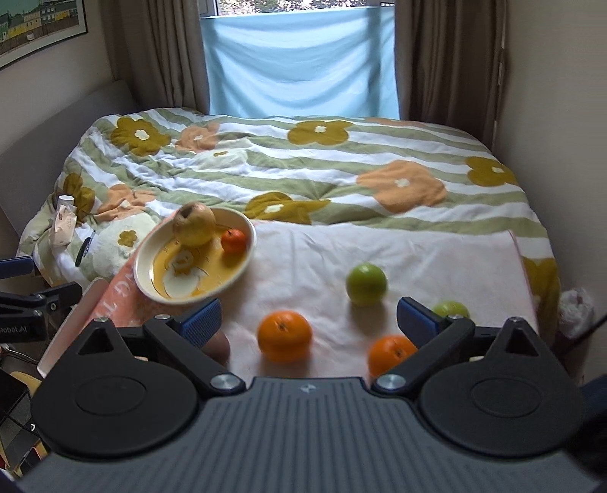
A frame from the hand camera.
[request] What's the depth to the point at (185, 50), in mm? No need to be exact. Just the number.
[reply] 1262
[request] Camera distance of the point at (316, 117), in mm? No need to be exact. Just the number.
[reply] 1297
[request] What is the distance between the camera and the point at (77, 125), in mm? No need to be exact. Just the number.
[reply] 1012
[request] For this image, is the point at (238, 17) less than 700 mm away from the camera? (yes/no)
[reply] No
